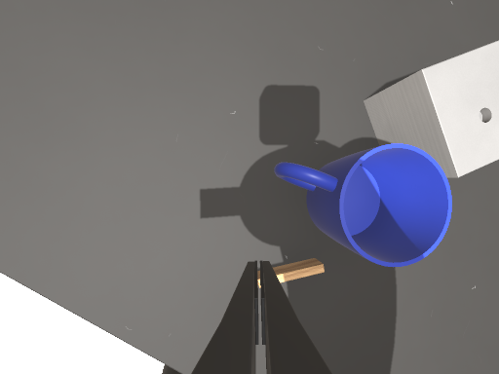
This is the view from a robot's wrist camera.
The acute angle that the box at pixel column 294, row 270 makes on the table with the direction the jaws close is 9 degrees.
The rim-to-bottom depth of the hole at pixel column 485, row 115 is 0.6 centimeters.
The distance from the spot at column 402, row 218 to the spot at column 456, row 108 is 8.5 centimeters.
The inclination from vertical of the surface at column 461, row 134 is 90 degrees.
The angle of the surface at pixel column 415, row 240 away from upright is 2 degrees.
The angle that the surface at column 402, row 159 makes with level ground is 88 degrees.
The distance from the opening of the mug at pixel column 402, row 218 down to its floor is 6.4 centimeters.
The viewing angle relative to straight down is 8 degrees.
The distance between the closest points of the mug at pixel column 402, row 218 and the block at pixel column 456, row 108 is 1.0 centimeters.
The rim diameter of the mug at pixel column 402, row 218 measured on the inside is 7.2 centimeters.
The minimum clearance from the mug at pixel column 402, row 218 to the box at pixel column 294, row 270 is 2.1 centimeters.
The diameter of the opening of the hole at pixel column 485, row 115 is 1.0 centimeters.
